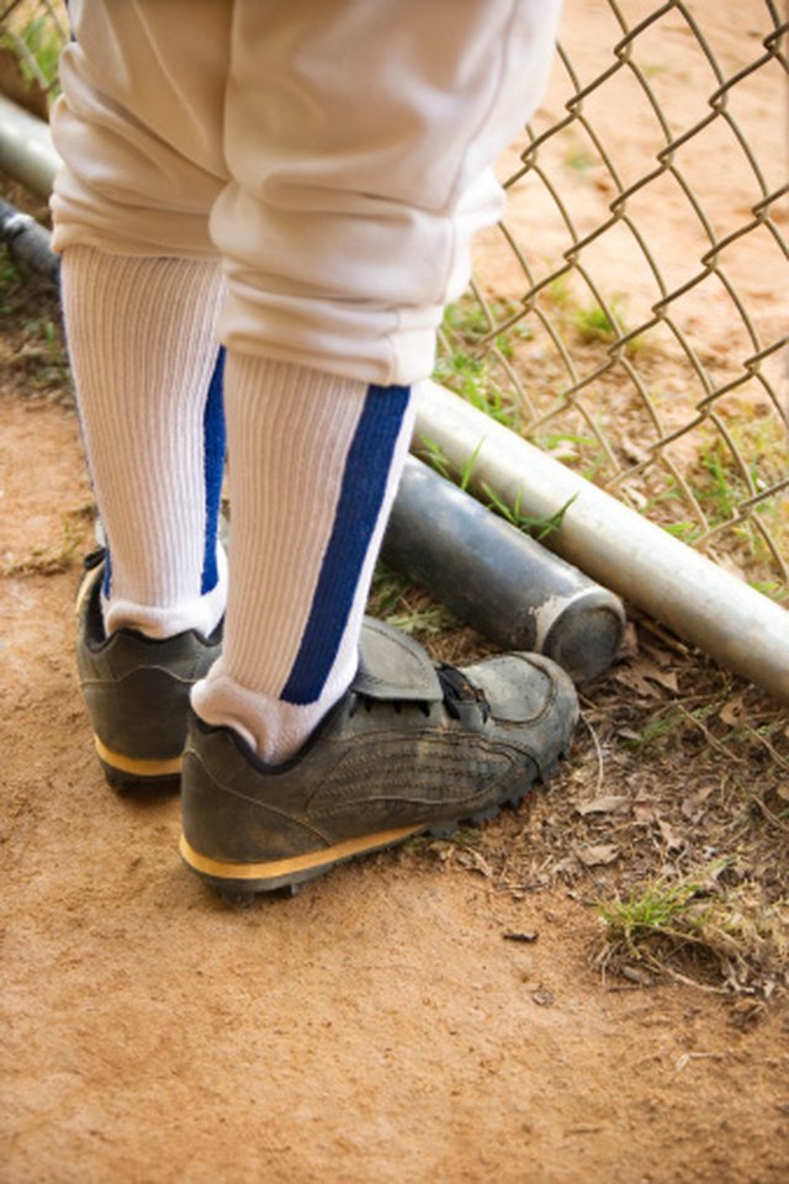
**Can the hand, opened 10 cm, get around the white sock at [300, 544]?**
Yes

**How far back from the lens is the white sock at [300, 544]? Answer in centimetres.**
112.0 cm or so.

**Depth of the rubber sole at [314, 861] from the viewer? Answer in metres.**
About 1.272 m.

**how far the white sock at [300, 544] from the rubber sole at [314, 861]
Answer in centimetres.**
The distance is about 24.6 cm.

